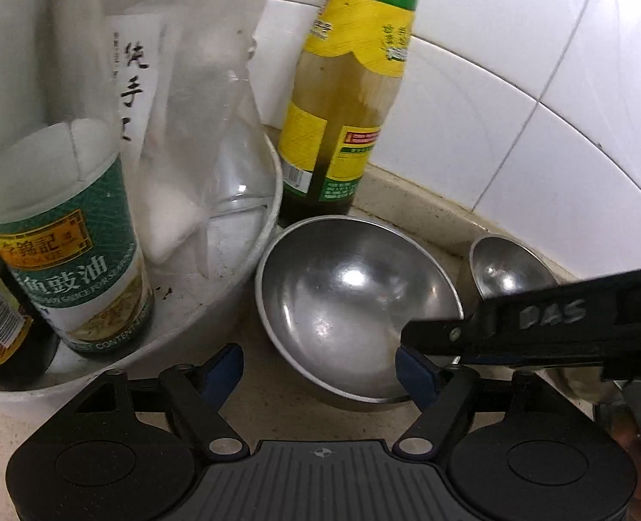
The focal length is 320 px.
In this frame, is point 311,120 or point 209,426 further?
point 311,120

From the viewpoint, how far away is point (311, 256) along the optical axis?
193 millimetres

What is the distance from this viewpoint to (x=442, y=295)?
18.2 centimetres

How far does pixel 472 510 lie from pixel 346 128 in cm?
21.7

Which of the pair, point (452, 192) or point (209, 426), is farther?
point (452, 192)

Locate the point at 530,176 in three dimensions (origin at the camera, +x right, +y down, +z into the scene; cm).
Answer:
(19.7, -8.2, 24.9)

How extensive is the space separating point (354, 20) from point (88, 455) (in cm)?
22.8

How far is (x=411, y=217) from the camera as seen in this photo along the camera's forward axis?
0.985 ft

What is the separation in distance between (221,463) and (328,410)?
0.414 feet

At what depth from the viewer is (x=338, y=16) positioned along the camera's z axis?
0.159 metres

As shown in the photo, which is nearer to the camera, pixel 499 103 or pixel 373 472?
pixel 373 472

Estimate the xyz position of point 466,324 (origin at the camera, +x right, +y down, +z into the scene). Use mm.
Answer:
(56, 24, 114)

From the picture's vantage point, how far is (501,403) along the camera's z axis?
8.3 cm

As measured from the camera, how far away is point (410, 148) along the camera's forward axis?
0.281 meters

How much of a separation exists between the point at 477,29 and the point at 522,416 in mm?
270

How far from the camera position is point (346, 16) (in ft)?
0.513

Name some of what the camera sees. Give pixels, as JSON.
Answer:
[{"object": "white tray", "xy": [255, 244]}]

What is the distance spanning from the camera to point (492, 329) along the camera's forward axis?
0.100m
